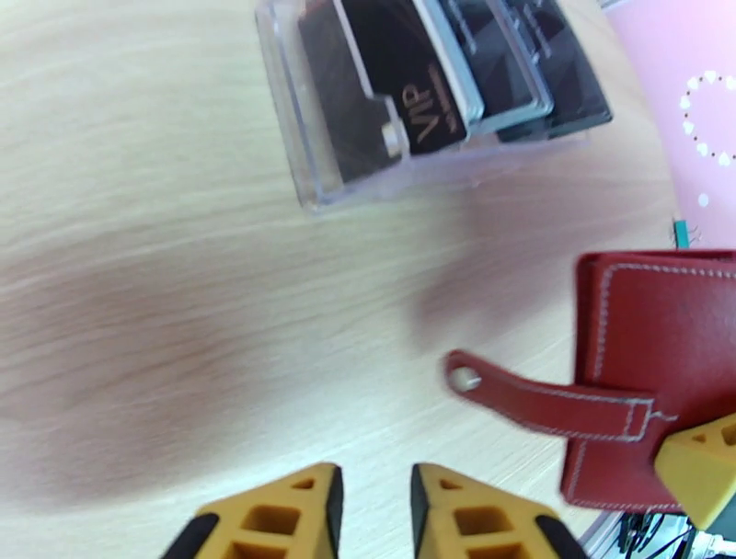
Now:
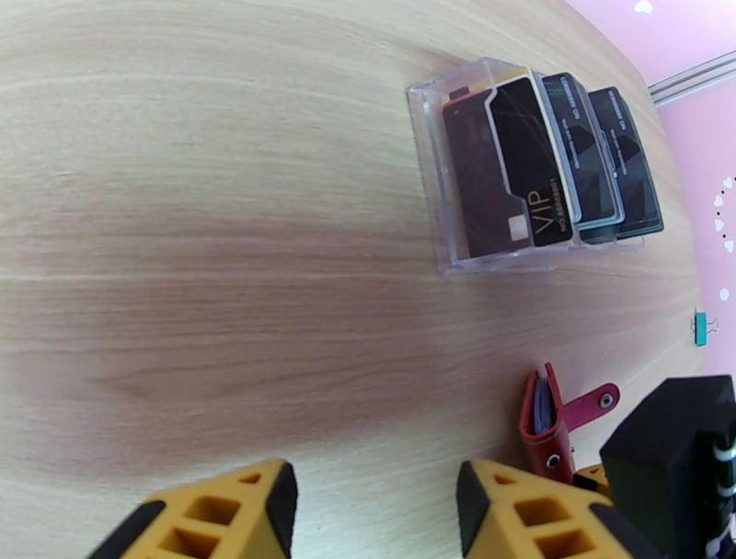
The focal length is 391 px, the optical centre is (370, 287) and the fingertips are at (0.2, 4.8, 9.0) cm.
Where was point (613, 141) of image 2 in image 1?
[527, 19]
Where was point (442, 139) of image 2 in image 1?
[298, 54]
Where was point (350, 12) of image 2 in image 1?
out of view
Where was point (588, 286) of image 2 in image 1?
[532, 200]
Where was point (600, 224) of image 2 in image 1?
[519, 119]
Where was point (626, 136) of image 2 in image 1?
[544, 12]
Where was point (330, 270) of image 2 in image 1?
[162, 240]
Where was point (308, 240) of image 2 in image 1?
[133, 211]
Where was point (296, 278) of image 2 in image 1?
[124, 258]
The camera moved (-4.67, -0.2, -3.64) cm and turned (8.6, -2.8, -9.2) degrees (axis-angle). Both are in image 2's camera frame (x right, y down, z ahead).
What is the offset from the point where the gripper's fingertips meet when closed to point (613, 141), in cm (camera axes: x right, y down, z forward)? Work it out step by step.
Match in image 1: (527, 19)
Lens distortion: too large to triangulate
Depth ≈ 17.9 cm
Right of the camera ≈ 14.2 cm
Down from the camera ≈ -8.5 cm
Offset = (right, down, depth) - fingertips = (14.2, -8.5, 17.9) - (0.2, 4.8, 9.0) = (14.0, -13.3, 8.9) cm
Between the fingers? no
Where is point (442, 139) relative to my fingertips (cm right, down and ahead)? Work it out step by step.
Match in image 1: (298, 54)
Lens distortion: too large to triangulate
Depth ≈ 19.5 cm
Right of the camera ≈ 3.9 cm
Down from the camera ≈ -7.9 cm
Offset = (right, down, depth) - fingertips = (3.9, -7.9, 19.5) - (0.2, 4.8, 9.0) = (3.7, -12.7, 10.5) cm
Between the fingers? no
